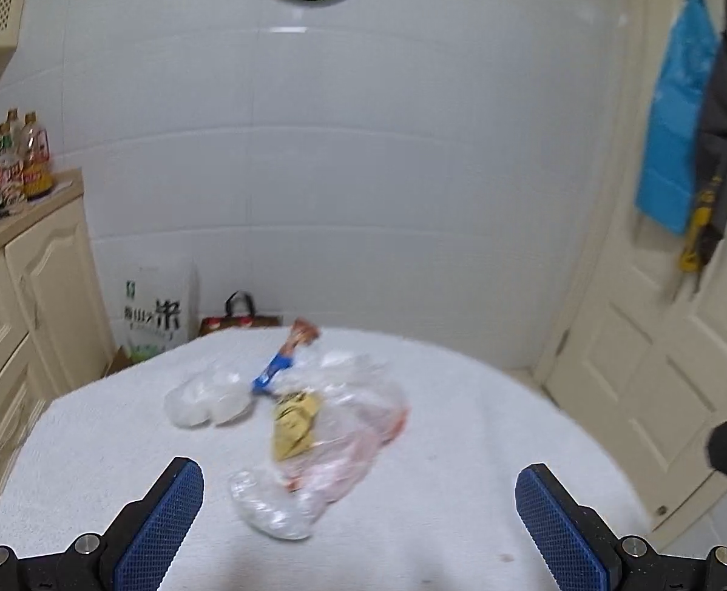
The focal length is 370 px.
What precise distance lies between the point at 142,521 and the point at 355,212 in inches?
41.29

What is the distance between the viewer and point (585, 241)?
117.7cm

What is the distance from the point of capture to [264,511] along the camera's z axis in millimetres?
252

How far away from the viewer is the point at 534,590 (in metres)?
0.199

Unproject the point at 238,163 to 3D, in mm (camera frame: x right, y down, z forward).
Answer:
(-343, -375, 961)

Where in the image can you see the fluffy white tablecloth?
[448, 418]

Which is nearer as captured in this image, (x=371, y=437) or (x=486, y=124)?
(x=371, y=437)

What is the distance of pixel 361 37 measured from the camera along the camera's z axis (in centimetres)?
82.7

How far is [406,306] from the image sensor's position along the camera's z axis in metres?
1.245

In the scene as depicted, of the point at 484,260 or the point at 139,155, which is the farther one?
the point at 484,260

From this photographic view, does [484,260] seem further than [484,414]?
Yes

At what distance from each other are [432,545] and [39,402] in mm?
806

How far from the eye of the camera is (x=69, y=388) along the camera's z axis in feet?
2.216

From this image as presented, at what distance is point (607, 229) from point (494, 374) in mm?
1091

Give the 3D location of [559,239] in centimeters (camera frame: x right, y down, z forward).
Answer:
(67.7, -20.6, 116.9)

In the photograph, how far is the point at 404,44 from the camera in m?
0.845

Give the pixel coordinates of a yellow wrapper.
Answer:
(296, 424)

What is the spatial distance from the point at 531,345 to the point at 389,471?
1281mm

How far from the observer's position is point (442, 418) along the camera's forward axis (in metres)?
0.358
